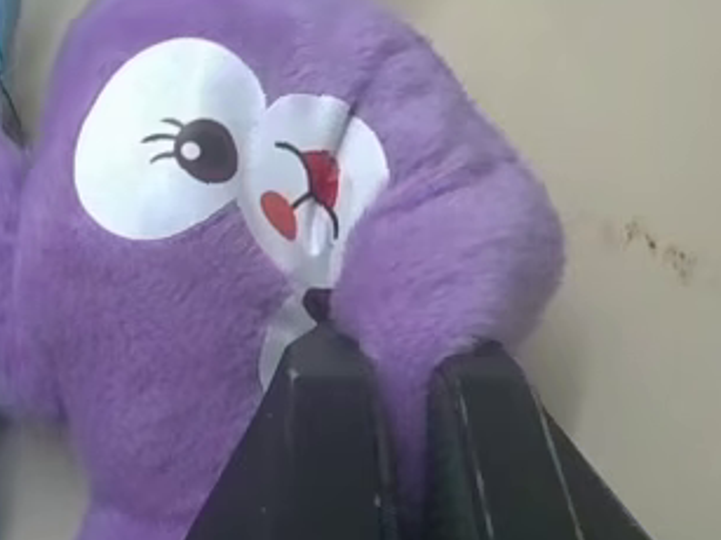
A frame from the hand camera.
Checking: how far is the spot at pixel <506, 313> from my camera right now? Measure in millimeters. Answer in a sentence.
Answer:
From the lens, the spot at pixel <506, 313> is about 95mm away.
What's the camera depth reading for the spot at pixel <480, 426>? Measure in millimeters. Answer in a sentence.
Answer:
The z-distance from the camera to the spot at pixel <480, 426> is 74mm.
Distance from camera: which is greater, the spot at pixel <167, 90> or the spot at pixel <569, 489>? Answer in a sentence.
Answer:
Looking at the spot at pixel <167, 90> and the spot at pixel <569, 489>, the one further back is the spot at pixel <167, 90>.
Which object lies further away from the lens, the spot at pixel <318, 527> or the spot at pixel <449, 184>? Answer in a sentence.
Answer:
Between the spot at pixel <449, 184> and the spot at pixel <318, 527>, the one that lies farther from the camera is the spot at pixel <449, 184>.
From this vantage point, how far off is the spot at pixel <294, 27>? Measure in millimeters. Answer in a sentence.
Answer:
The camera sees the spot at pixel <294, 27> at a depth of 113mm.
